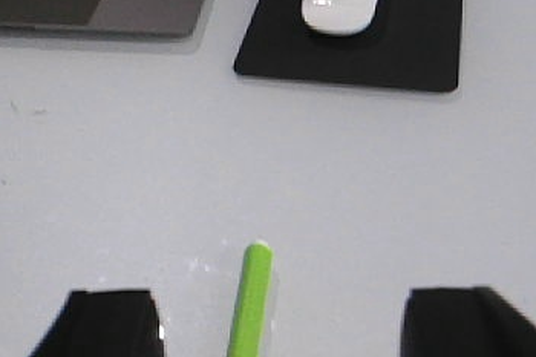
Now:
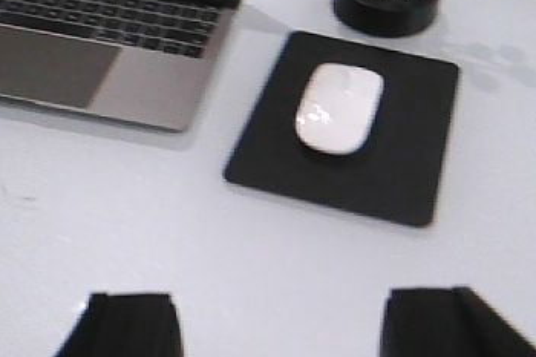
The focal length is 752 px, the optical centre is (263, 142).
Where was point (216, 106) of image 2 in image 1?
[218, 11]
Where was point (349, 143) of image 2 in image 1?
[360, 21]
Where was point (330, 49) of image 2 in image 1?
out of view
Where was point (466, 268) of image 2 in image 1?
[496, 121]
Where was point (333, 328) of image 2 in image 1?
[365, 190]
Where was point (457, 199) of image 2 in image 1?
[477, 62]
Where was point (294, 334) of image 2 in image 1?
[327, 200]
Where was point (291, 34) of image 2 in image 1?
out of view
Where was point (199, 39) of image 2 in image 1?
out of view
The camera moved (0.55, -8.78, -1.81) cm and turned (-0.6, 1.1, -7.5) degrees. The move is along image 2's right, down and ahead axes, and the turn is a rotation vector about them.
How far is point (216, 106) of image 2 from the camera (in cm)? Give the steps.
In image 1: (218, 11)
Lens distortion: small
Without the rotation = (218, 11) rotated by (0.6, -1.1, 7.5) degrees = (221, -3)
Shift in y = -3 − 106 = -109 px
Pixels from centre = -3 − 142 = -145 px
Depth = (focal length × move down − pixels from centre × move ahead) ÷ shift = (752 × (-8.78) − (-145) × (-1.81)) ÷ (-109) = (-6602.56 − 262.45) ÷ (-109) = -6865.01 ÷ (-109) = 63.0 cm
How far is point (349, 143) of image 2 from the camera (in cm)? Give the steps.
In image 1: (360, 21)
Lens distortion: small
Without the rotation = (360, 21) rotated by (0.6, -1.1, 7.5) degrees = (361, 26)
Shift in y = 26 − 143 = -117 px
Pixels from centre = 26 − 142 = -116 px
Depth = (focal length × move down − pixels from centre × move ahead) ÷ shift = (752 × (-8.78) − (-116) × (-1.81)) ÷ (-117) = (-6602.56 − 209.96) ÷ (-117) = -6812.52 ÷ (-117) = 58.2 cm
